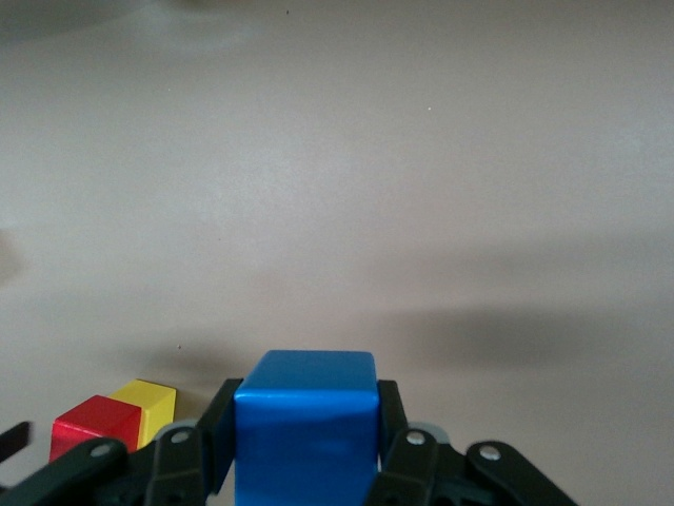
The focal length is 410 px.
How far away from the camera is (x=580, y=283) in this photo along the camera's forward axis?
0.35m

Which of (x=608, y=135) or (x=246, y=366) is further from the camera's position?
(x=246, y=366)

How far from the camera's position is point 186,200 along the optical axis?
396 millimetres

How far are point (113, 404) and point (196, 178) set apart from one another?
0.728 ft

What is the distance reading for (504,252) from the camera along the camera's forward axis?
0.36 meters

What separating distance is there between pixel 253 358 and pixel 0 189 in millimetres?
322

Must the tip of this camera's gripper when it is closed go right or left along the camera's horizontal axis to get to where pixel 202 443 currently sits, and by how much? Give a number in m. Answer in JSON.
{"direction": "left", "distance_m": 0.027}

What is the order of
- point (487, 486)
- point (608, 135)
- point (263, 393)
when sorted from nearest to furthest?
point (487, 486), point (263, 393), point (608, 135)

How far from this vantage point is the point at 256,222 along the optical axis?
0.39 m

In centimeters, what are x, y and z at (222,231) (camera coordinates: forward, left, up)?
(39.4, 11.3, 2.2)

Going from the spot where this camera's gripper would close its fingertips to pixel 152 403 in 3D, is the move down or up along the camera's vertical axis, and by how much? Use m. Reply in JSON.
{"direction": "down", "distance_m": 0.082}

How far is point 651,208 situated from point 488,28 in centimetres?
20.3

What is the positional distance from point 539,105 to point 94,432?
1.497 ft

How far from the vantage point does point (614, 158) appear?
0.34 metres

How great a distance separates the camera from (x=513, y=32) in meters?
0.34

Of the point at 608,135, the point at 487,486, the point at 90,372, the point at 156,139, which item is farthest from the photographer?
the point at 90,372

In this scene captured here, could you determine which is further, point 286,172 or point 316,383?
point 286,172

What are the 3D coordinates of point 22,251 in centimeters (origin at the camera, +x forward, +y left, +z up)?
(42.9, 33.7, 0.3)

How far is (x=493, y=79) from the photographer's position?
344 mm

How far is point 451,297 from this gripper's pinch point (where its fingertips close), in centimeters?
23.4

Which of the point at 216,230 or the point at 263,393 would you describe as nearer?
the point at 263,393

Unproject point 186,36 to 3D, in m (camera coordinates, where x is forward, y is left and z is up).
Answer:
(0.379, 0.143, 0.205)

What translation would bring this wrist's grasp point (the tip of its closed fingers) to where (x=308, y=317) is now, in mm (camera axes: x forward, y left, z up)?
(226, 19, -1)

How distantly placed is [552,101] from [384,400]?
314 mm

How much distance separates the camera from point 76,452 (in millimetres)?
104

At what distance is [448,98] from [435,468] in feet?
1.05

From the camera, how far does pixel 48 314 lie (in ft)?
1.42
